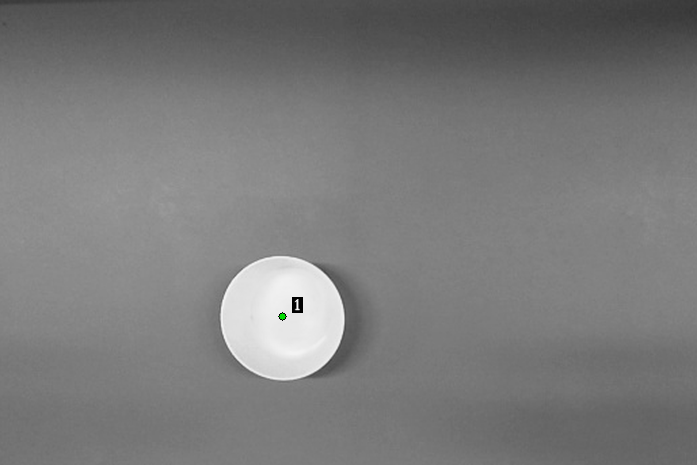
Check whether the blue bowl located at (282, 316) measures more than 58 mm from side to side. yes
